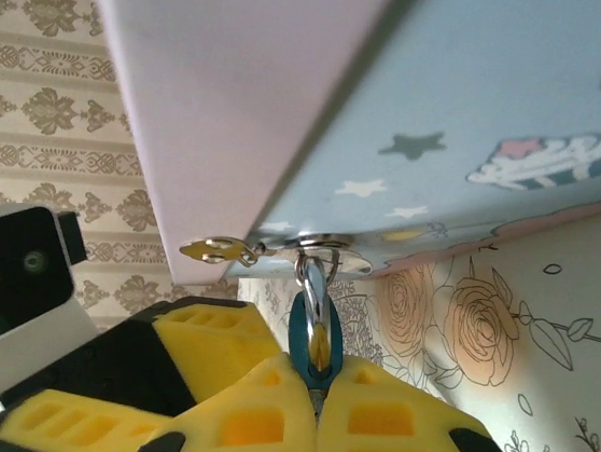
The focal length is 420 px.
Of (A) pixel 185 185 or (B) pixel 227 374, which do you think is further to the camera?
(B) pixel 227 374

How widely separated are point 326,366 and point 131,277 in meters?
0.678

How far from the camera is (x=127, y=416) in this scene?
116 millimetres

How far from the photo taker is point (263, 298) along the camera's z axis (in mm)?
423

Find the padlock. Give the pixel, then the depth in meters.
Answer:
[316, 334], 0.087 meters

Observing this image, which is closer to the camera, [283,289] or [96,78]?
[283,289]

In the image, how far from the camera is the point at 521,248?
91 millimetres

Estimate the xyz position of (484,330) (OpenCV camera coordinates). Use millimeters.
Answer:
(45, 26, 102)

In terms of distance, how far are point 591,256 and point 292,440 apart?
0.061 metres

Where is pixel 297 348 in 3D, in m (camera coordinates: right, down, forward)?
(-0.001, 0.026, 0.089)

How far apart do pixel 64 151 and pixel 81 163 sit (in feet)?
0.096

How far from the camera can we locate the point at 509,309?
93 mm

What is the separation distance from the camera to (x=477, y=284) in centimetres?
10.5

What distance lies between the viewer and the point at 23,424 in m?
0.125

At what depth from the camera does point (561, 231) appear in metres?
0.081

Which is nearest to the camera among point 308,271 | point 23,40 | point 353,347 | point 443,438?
point 443,438

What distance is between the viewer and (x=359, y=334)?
178 millimetres

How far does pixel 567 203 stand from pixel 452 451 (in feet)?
0.141
